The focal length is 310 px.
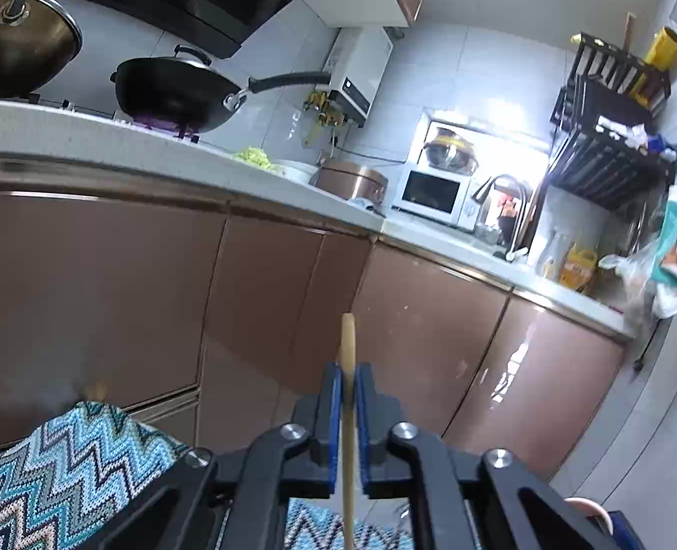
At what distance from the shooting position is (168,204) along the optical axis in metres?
0.33

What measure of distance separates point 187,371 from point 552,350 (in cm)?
90.8

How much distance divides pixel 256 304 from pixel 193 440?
12.22 inches

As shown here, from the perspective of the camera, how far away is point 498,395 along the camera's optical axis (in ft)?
2.57

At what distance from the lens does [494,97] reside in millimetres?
1231

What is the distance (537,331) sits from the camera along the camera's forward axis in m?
0.73

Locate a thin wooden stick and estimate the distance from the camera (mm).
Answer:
[349, 349], 125 mm

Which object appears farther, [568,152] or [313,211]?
[568,152]

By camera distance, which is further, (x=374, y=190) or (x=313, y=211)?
(x=374, y=190)

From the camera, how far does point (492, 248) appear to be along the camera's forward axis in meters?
1.21

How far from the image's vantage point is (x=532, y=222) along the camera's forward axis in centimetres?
117.5

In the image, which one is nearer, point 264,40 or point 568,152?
point 568,152

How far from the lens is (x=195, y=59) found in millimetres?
515

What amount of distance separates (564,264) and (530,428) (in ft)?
2.46

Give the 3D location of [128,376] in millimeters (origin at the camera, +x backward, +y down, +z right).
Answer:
(-336, 137, -294)

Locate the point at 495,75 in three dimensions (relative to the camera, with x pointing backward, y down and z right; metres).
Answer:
(-1.209, -1.071, 0.814)

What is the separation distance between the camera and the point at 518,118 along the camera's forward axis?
1.19 m

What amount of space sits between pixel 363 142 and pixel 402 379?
121.2 centimetres
